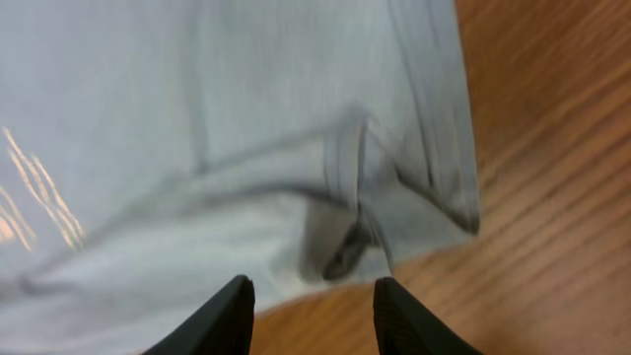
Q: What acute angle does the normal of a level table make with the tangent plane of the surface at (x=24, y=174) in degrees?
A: 90
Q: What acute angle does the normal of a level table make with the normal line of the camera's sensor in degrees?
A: 22
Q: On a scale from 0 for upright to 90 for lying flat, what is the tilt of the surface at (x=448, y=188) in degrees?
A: 90
